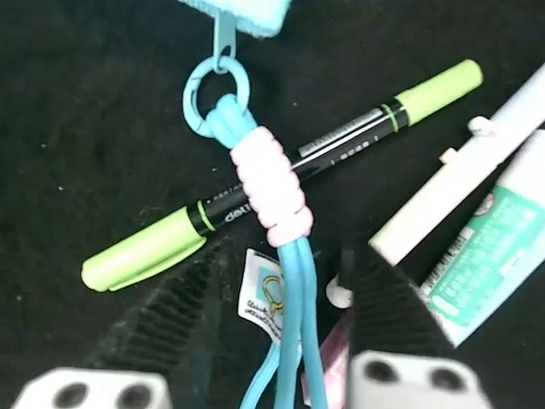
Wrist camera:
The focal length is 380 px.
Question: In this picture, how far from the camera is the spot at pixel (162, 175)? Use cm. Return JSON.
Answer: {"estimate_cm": 12.7}

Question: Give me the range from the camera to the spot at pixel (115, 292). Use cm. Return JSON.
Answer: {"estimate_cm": 13.8}

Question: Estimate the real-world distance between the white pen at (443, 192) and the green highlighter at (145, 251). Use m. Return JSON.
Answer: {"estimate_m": 0.099}

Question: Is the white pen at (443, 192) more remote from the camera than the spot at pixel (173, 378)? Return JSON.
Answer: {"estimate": true}

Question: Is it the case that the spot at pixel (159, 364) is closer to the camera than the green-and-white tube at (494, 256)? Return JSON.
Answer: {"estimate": true}

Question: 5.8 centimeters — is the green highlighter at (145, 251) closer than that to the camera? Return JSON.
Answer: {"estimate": false}

